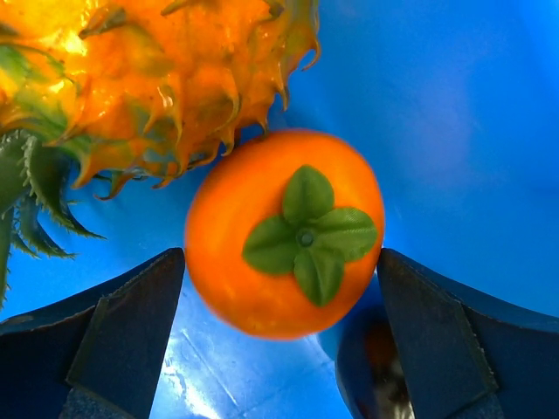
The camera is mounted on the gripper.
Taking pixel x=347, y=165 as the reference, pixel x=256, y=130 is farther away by 1.4 inches.
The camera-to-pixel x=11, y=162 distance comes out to 4.2 inches.
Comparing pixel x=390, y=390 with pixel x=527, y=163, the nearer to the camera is pixel x=390, y=390.
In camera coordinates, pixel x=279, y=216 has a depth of 4.6 inches.
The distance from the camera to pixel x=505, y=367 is 2.6 inches.
